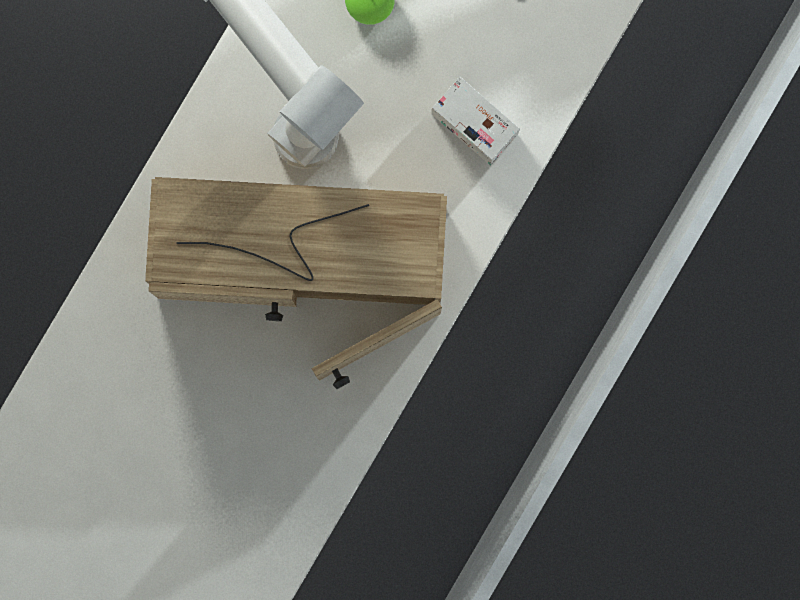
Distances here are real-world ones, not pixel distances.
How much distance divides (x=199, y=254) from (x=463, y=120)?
0.46m

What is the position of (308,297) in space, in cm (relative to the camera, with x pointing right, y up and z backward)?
(-14.1, 0.4, -474.1)

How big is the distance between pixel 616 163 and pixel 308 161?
3.250ft

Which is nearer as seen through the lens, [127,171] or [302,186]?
[302,186]

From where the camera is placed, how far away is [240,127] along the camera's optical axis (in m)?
4.77

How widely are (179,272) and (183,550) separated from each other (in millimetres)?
456

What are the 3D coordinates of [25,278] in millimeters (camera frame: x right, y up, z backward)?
(-668, 38, -5490)

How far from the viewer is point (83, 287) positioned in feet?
15.59

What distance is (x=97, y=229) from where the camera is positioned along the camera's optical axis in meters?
5.50

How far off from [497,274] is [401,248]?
37.05 inches

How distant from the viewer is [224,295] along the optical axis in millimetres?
4562

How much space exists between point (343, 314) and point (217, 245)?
28.1 cm

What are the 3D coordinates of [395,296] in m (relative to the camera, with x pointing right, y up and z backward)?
(-0.007, 0.005, -4.741)

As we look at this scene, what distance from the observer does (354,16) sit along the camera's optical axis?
4.73 metres

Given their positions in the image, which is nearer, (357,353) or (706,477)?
(357,353)

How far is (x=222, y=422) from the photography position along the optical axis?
4.74 metres

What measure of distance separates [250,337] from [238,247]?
0.23m

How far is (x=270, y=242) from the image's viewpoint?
14.979 feet

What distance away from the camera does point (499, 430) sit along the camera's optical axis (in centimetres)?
547.3

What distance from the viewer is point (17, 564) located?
15.506ft

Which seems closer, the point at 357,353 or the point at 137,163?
the point at 357,353
